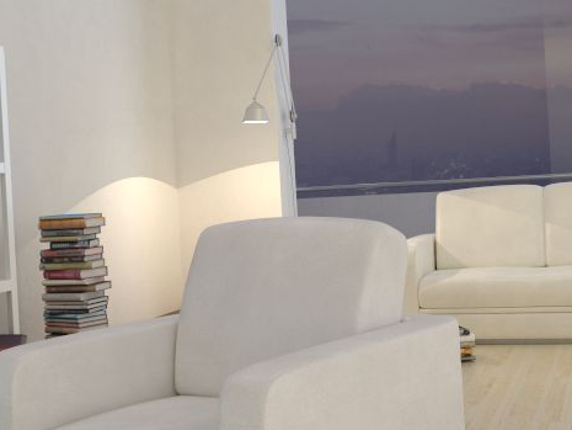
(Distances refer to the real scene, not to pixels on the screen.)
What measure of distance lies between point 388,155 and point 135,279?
27.4ft

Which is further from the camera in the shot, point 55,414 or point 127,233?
point 127,233

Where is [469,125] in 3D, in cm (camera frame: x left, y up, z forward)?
(-250, 123, 1494)

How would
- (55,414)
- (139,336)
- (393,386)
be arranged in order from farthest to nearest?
1. (139,336)
2. (55,414)
3. (393,386)

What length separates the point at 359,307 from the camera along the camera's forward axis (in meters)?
2.76

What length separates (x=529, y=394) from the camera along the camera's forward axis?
468cm

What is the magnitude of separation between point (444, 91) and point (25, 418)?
41.3ft

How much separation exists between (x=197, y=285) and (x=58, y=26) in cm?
301

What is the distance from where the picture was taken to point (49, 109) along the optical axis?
5.57m

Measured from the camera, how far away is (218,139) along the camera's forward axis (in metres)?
7.05

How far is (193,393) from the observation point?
3049mm

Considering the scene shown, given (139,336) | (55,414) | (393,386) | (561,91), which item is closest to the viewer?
(393,386)

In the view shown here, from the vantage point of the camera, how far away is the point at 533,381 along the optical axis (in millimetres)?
4969

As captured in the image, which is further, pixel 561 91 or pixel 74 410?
pixel 561 91

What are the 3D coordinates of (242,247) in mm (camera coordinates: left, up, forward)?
(120, -89, 3039)

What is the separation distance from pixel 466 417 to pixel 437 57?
10.9 metres

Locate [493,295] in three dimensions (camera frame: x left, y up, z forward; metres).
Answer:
(-1.13, -0.43, 6.00)

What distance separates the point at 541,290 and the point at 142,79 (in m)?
2.68

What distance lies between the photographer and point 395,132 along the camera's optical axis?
47.5 feet

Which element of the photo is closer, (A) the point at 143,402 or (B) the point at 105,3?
(A) the point at 143,402

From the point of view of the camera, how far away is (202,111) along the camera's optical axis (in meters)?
7.07

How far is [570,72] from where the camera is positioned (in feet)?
29.2

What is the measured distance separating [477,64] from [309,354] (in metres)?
13.0
